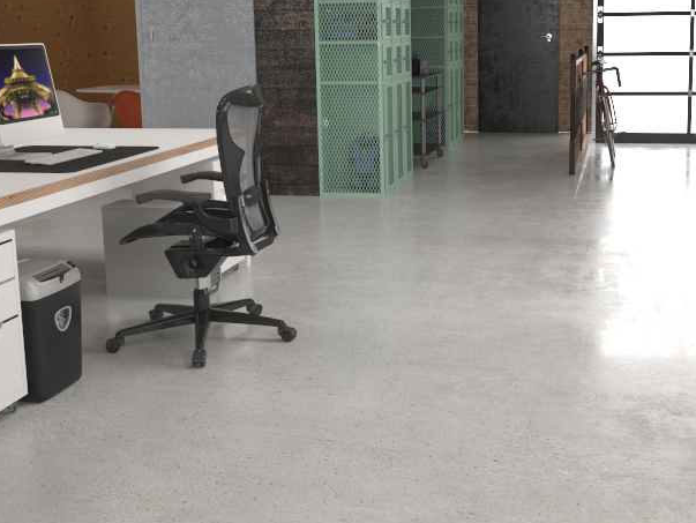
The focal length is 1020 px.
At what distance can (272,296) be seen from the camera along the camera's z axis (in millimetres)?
5132

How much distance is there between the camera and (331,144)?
7.99 meters

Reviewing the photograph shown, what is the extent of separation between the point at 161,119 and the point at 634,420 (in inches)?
225

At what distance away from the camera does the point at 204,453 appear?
3279 millimetres

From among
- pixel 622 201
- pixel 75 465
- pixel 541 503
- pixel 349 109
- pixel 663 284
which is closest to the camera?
pixel 541 503

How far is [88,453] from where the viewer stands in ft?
10.9

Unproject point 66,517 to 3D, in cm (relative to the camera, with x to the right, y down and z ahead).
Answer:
(-77, 70, 289)

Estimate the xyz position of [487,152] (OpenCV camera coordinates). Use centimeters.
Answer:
(146, -113, 1059)

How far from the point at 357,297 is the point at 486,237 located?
1591 millimetres

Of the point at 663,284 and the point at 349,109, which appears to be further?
the point at 349,109

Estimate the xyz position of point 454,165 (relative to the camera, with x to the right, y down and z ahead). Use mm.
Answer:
(1013, -914, 9677)

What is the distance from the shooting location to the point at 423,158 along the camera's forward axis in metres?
9.49

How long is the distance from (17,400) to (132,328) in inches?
26.0

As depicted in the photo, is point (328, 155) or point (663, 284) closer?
point (663, 284)

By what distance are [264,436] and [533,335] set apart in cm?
146

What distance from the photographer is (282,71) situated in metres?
7.95

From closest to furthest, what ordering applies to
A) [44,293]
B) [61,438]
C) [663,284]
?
1. [61,438]
2. [44,293]
3. [663,284]

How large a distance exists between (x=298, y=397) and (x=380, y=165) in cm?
440

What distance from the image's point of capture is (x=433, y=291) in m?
5.12

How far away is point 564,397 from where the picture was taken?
363 cm

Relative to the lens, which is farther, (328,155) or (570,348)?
(328,155)

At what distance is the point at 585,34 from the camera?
12.1m

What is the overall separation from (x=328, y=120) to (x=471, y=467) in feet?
18.0
